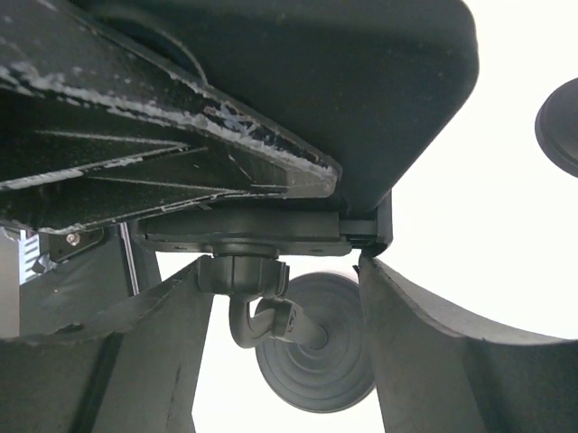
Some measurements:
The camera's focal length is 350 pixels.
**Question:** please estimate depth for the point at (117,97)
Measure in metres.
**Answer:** 0.054 metres

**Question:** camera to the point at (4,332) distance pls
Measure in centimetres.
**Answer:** 37.6 centimetres

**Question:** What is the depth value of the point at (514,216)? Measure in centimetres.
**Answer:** 30.2 centimetres

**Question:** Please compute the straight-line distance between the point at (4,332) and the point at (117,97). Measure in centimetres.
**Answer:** 44.8 centimetres

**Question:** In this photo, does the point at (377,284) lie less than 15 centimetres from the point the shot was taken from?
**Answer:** yep

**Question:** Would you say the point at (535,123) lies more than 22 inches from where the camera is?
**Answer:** nope

